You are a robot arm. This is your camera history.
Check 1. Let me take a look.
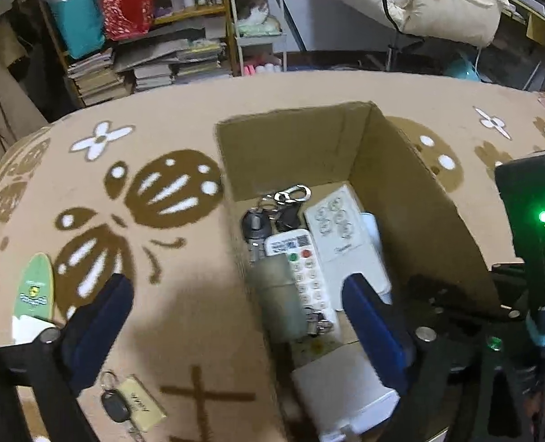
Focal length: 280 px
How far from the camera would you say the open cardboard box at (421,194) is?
19.7 cm

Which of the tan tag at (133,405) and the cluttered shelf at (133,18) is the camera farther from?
The cluttered shelf

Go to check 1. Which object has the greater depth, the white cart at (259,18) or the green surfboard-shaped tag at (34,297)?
The white cart

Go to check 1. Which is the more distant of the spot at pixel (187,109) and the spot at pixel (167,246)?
The spot at pixel (187,109)

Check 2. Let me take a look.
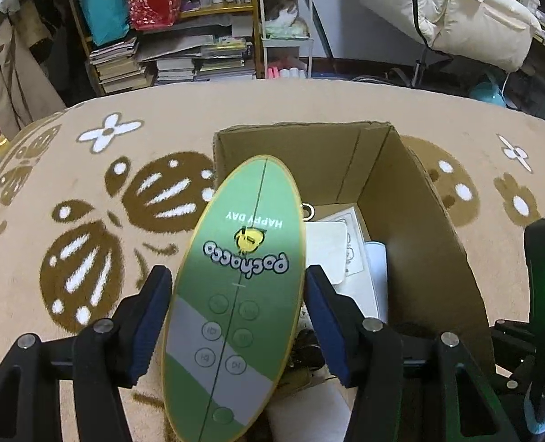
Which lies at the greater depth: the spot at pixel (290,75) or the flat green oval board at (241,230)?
The spot at pixel (290,75)

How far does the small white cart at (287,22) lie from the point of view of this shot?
86.7 cm

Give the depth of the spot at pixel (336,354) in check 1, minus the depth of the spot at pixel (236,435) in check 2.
8.8 cm

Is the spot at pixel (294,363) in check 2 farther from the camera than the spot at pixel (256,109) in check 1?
No

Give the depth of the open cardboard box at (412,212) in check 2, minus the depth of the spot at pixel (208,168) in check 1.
-12.7 cm

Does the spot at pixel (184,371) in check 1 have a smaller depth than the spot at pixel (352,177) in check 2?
Yes

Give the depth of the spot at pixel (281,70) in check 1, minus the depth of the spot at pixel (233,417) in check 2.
101.3 cm

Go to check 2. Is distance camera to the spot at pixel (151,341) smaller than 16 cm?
Yes

